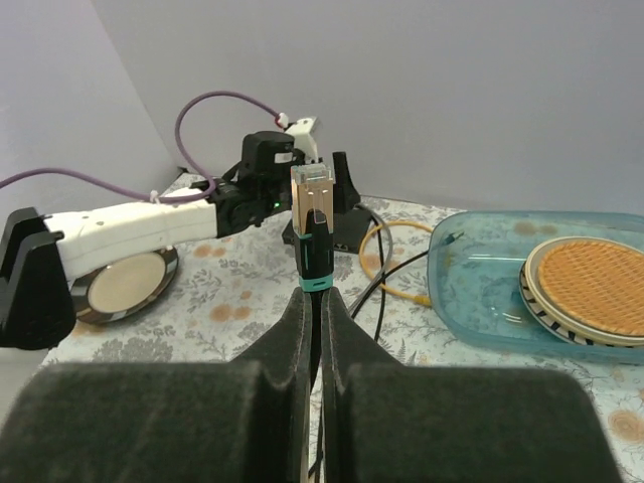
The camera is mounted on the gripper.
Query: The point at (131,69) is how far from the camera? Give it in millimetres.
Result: ~914 mm
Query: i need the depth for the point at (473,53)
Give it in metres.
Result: ~0.61 m
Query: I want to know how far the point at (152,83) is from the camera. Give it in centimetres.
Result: ~92 cm
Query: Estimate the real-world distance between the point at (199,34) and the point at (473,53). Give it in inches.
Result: ~20 in
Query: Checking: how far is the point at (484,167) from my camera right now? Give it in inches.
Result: ~29 in
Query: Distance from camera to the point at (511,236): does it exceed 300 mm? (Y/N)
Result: Y
